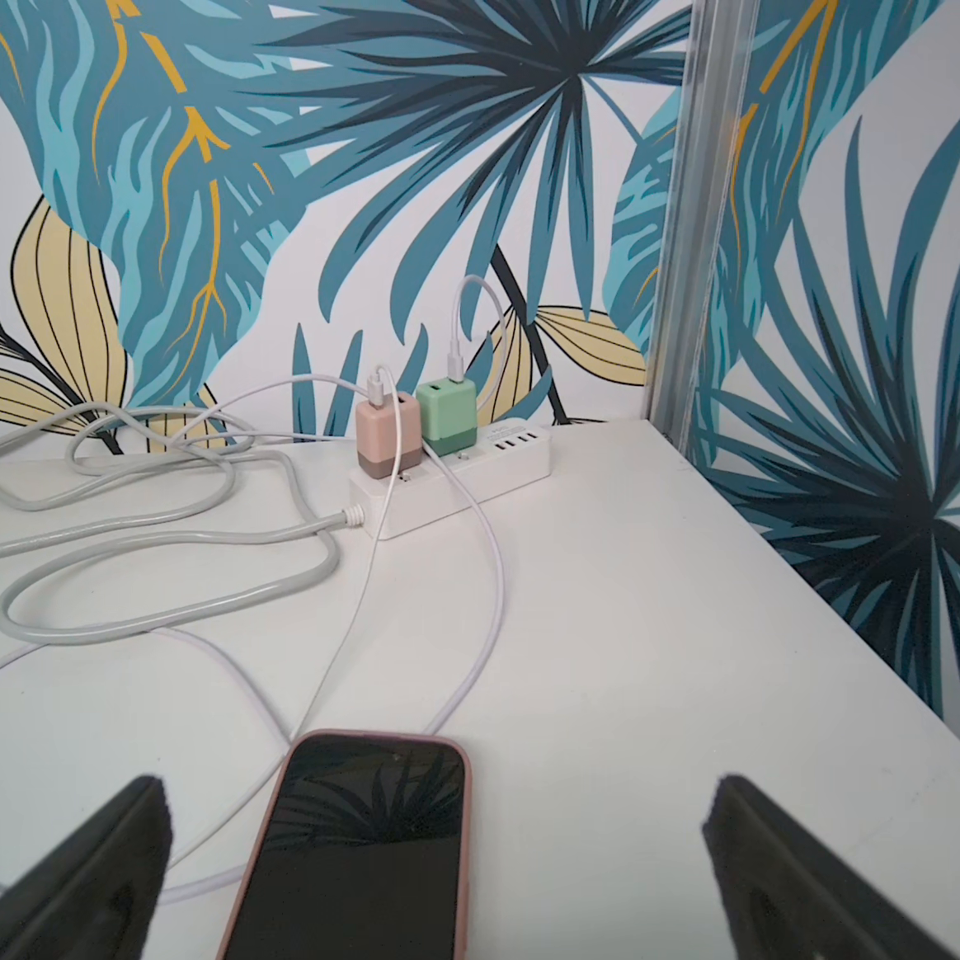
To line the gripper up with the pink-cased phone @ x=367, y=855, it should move 2.6 cm left and 11.0 cm down.
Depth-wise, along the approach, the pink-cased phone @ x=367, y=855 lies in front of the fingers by 6.0 cm.
